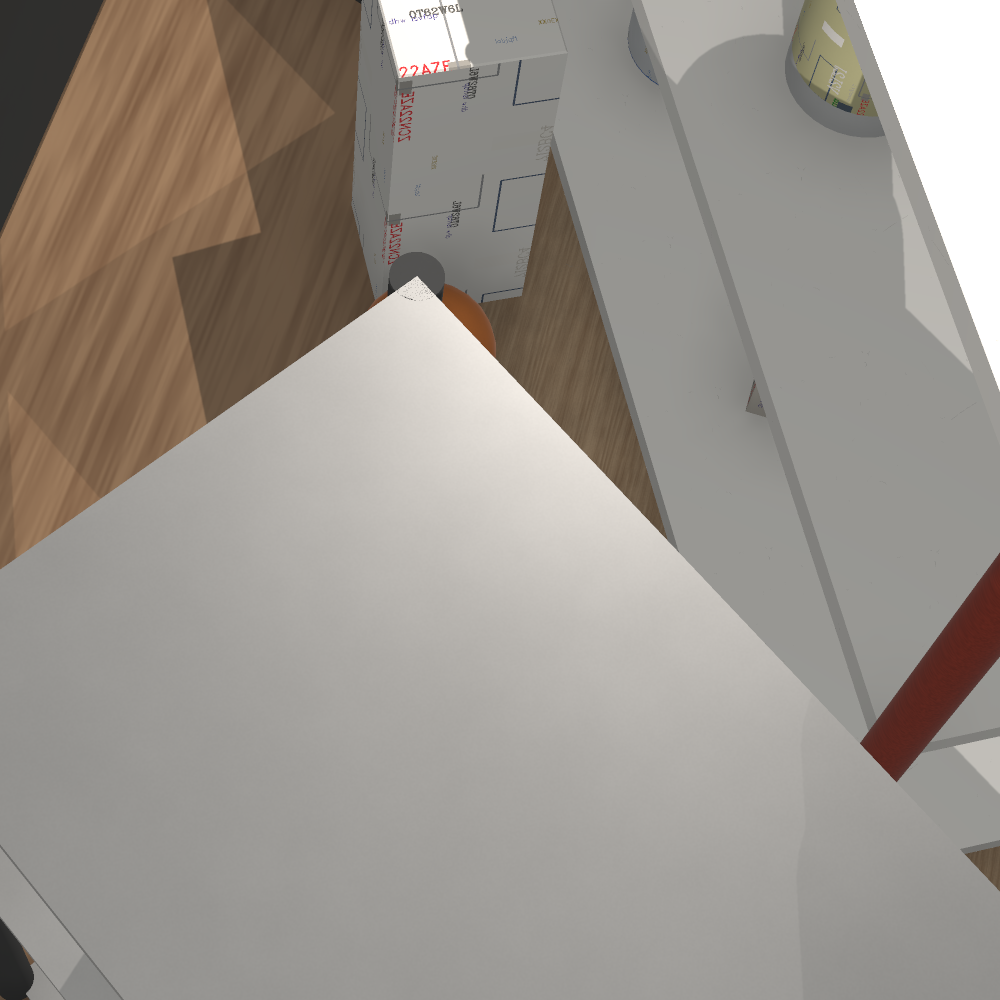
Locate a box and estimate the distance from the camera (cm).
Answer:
(455, 136), 95.5 cm

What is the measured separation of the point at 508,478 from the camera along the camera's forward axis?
2.090 ft

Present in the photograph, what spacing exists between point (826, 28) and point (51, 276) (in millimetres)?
413

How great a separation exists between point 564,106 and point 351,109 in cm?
10.9

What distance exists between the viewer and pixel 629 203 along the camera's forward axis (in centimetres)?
111.3

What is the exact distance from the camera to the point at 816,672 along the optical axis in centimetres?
101.7

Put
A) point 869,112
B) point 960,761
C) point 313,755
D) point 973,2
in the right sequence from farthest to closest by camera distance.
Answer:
1. point 960,761
2. point 869,112
3. point 973,2
4. point 313,755

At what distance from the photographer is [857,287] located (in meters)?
0.879

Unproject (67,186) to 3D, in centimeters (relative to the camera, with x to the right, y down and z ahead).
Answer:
(-21.4, -15.5, 110.5)

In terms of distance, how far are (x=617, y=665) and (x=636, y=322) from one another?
48.8cm

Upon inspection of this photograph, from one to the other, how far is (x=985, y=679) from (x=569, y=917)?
28.2cm

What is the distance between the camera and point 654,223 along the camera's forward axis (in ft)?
3.640

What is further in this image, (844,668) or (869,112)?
(844,668)

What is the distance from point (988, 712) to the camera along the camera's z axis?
0.809 m

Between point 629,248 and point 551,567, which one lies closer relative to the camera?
point 551,567

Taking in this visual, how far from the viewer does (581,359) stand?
1.088 meters

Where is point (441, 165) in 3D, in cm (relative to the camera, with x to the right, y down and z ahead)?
(-2.5, -14.6, 97.3)

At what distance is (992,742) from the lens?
101.0 centimetres
